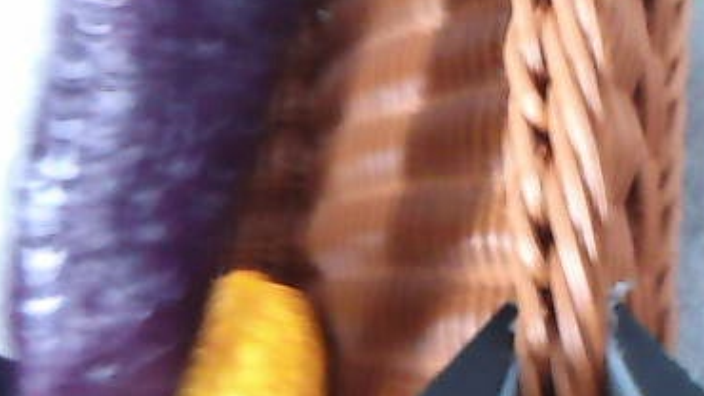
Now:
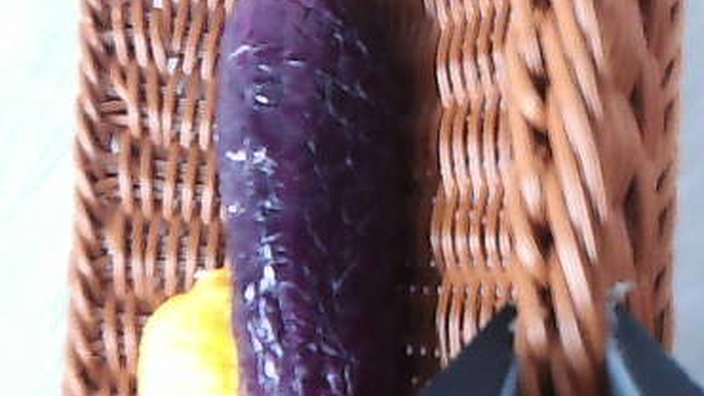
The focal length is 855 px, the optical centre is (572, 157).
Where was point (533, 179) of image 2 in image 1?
moved
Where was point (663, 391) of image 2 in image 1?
on the gripper
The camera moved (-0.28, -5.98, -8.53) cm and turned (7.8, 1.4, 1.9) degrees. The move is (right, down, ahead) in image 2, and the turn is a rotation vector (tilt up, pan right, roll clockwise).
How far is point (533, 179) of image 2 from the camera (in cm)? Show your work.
Match in image 1: it moved, so can't triangulate
Depth by eye ≈ 11.7 cm
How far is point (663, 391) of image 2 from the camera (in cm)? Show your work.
Match in image 1: it moves with the camera, so can't triangulate
Depth by eye ≈ 10.1 cm
